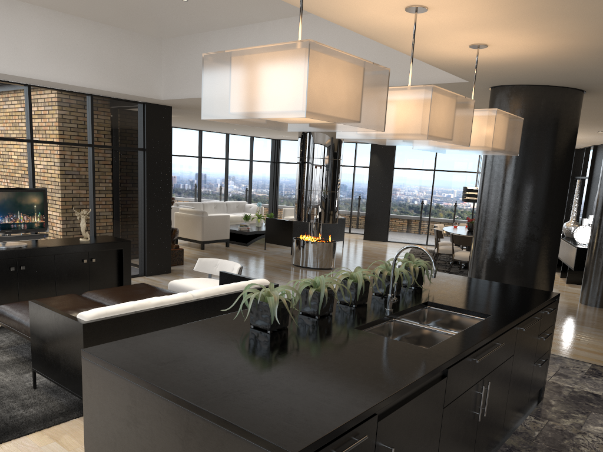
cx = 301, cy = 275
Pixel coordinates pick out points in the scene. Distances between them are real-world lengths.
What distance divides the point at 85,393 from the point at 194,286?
3.97 metres

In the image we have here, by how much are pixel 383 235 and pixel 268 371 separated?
12.8 m

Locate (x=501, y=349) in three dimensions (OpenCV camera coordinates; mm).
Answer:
(1126, 414, 2928)

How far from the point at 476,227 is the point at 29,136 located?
571 cm

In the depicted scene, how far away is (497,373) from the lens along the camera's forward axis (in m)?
2.95

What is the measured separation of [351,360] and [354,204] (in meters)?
14.0

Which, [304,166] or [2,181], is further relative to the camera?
[304,166]

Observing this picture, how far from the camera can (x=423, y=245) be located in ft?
46.9

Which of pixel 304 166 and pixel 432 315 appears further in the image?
pixel 304 166

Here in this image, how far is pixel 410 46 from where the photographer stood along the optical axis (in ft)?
11.7

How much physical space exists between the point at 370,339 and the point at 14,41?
5.77 meters

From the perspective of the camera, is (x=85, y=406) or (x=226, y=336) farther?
(x=226, y=336)

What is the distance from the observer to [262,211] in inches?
589

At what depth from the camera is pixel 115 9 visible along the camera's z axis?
252 inches

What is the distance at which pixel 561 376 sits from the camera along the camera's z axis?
178 inches

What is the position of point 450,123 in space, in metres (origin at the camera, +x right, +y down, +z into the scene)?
(0.77, -0.79, 2.69)

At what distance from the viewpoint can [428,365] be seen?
2.25m

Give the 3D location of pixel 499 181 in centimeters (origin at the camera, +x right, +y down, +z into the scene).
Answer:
(189, -90, 497)

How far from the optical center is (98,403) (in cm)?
217

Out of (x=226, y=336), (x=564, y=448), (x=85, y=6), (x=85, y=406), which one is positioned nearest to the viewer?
(x=85, y=406)

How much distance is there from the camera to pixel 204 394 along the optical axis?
1842 mm

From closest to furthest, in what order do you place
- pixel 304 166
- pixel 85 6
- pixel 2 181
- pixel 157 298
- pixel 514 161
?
pixel 157 298
pixel 514 161
pixel 85 6
pixel 2 181
pixel 304 166

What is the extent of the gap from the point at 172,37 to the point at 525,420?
655 centimetres
